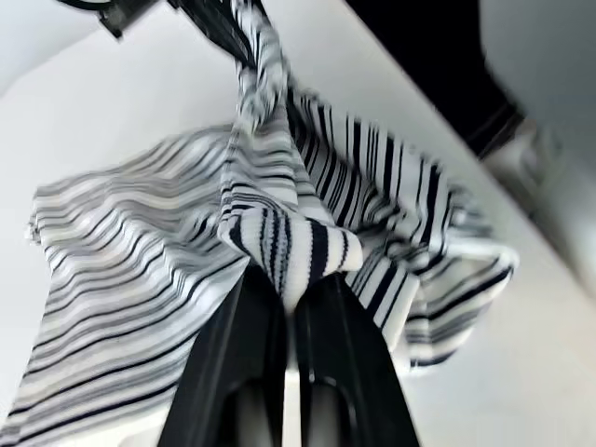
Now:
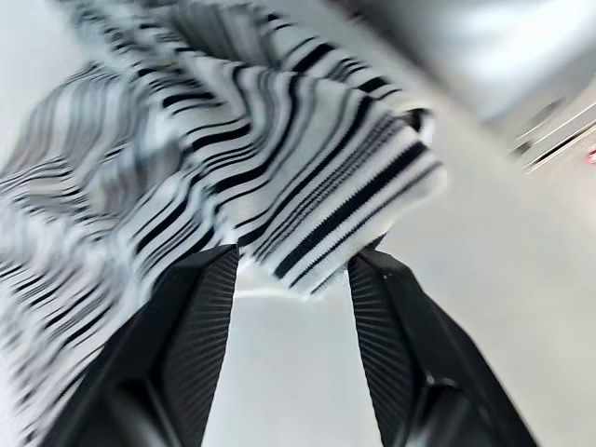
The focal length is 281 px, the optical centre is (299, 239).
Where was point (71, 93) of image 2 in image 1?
[208, 140]
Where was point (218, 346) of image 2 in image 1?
on the gripper
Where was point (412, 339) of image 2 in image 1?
on the gripper
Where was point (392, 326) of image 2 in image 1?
on the gripper
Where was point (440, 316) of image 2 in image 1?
on the gripper
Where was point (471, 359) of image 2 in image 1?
on the gripper
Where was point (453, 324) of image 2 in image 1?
on the gripper
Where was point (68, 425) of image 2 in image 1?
on the gripper
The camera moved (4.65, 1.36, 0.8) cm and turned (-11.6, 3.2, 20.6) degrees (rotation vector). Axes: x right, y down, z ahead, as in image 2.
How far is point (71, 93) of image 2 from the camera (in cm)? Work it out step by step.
In image 1: (208, 140)
Lens distortion: small
Corrected for the turn = (208, 140) rotated by (11.6, -3.2, -20.6) degrees = (138, 116)
Shift in x = 138 - 71 = 67 px
Pixels from centre = 138 - 299 = -161 px
Depth = (focal length * move right - pixels from centre * move ahead) / shift = (281 * 4.65 - (-161) * 0.8) / 67 = (1306.65 - (-128.8)) / 67 = 1435.45 / 67 = 21.4 cm
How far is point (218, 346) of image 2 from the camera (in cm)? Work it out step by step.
In image 1: it moves with the camera, so can't triangulate
Depth ≈ 8.0 cm
